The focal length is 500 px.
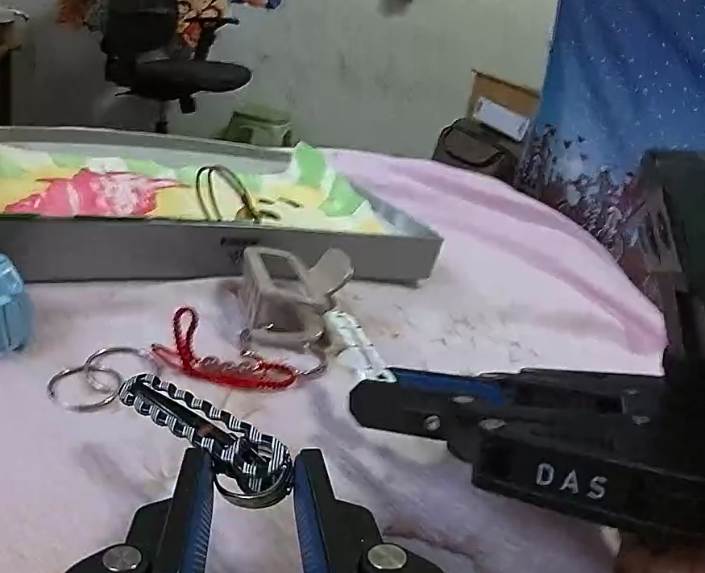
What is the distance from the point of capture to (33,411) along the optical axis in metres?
0.141

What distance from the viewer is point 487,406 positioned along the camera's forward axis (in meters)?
0.159

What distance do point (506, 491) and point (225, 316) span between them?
16.7 cm

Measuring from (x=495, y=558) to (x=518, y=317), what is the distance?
1.014 feet

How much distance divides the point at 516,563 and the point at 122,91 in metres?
2.227

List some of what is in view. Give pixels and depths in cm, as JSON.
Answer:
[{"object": "black-and-white striped clip", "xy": [196, 422], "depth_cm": 12.0}, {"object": "grey tray", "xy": [180, 253], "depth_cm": 25.7}]

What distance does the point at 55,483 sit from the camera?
117 mm

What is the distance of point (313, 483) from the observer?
0.324 feet

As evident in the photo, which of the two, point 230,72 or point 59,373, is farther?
point 230,72

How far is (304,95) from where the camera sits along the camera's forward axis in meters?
2.326

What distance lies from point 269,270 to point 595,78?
1398 mm

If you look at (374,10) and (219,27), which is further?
(374,10)

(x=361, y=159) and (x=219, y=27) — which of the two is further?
(x=219, y=27)

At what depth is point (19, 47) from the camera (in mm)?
1532

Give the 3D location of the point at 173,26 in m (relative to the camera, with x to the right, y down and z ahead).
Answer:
(-0.675, -1.095, 1.757)

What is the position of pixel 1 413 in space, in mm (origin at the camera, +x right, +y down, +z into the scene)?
(-118, 42, 134)

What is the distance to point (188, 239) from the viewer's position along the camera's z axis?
0.256m

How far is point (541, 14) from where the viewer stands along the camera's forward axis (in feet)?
8.959
